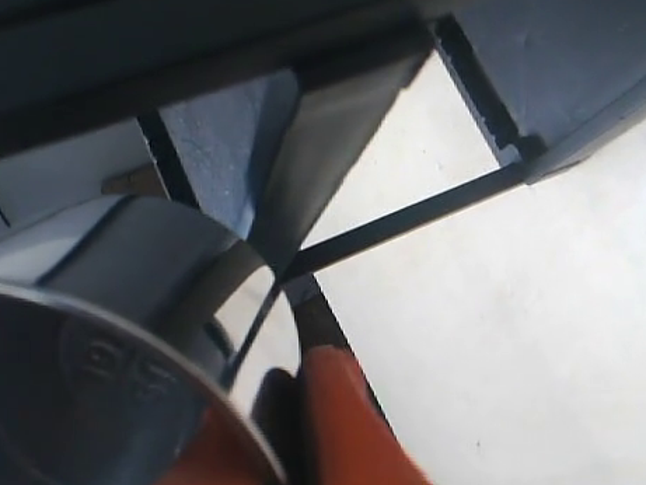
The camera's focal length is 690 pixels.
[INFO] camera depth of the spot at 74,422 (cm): 14
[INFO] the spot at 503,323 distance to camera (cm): 45
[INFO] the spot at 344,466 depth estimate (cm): 8
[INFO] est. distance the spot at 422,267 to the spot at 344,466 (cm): 46
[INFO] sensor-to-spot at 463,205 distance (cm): 32
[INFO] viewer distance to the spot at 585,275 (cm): 35
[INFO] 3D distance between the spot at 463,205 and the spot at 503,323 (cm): 16
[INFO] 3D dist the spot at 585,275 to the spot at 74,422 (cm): 28
